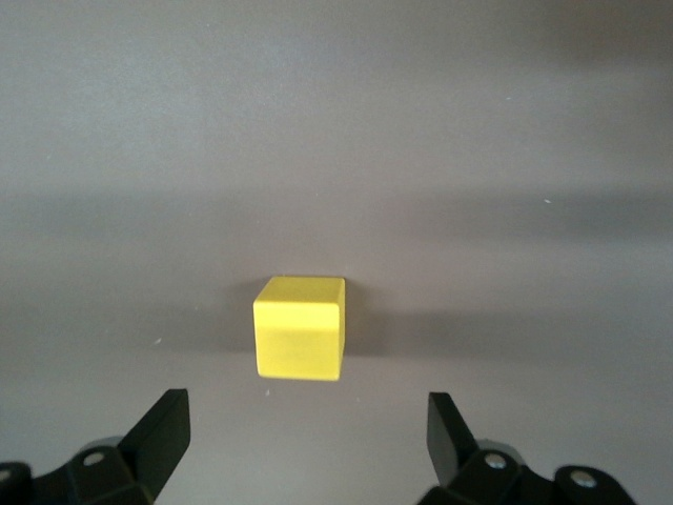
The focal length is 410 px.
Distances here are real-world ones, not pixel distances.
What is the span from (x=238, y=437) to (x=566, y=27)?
35.4 cm

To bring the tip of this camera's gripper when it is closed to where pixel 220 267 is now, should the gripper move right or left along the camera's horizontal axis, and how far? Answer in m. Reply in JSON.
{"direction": "left", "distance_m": 0.072}

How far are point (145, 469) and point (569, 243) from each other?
0.258m

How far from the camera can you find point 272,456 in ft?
1.055

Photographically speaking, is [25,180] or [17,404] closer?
[25,180]

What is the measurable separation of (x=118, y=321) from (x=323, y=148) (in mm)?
198

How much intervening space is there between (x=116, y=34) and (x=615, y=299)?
1.180 ft

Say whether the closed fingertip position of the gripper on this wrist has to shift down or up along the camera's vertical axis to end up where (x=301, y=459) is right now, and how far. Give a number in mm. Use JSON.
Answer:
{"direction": "down", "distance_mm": 102}

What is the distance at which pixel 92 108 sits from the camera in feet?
0.854

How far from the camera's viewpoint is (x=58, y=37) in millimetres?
250

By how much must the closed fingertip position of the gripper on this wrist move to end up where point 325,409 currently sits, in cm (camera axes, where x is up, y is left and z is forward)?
(-5.8, 0.0, 14.2)

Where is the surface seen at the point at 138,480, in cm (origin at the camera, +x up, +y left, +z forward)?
(-6.3, 5.6, 11.2)

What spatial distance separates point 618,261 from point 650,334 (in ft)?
0.190

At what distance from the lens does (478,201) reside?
0.256 meters

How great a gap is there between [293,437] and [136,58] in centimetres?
28.6

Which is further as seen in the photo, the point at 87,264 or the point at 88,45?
the point at 87,264

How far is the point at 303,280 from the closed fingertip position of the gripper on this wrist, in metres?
0.118

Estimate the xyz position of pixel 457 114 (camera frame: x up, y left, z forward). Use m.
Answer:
(0.084, -0.071, 0.244)

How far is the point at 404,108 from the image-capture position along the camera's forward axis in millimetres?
245

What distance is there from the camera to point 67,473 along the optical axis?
0.333 feet

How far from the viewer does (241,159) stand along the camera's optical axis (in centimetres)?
26.2

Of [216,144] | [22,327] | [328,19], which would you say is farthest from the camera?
[22,327]

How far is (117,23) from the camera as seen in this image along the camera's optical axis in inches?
9.67

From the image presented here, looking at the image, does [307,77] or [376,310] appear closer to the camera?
[307,77]

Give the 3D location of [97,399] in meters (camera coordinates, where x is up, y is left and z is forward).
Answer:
(-0.115, 0.192, 0.321)

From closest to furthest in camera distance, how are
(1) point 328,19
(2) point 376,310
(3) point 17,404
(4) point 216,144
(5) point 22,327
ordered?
(1) point 328,19, (4) point 216,144, (2) point 376,310, (5) point 22,327, (3) point 17,404

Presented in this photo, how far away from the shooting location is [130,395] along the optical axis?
31.7 centimetres
